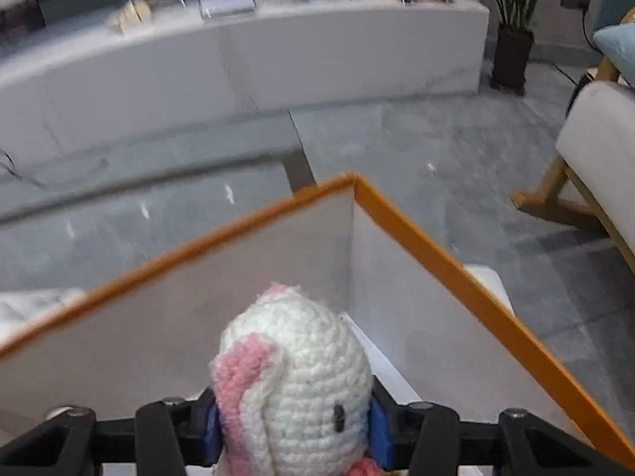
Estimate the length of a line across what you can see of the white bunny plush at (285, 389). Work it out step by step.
Actual size: about 4.0 cm
Edge pixels: (215, 393), (371, 386)
Size in pixels = sqrt((371 - 215)^2 + (393 - 386)^2) = 156 px
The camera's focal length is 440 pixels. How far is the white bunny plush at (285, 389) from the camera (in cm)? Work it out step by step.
Depth = focal length * actual size / size in pixels = 440 * 4.0 / 156 = 11.3 cm
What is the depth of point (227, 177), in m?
1.01
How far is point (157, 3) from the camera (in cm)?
102.5
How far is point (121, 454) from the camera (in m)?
0.08
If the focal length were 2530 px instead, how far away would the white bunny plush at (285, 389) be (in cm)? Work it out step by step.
Depth = focal length * actual size / size in pixels = 2530 * 4.0 / 156 = 64.9 cm
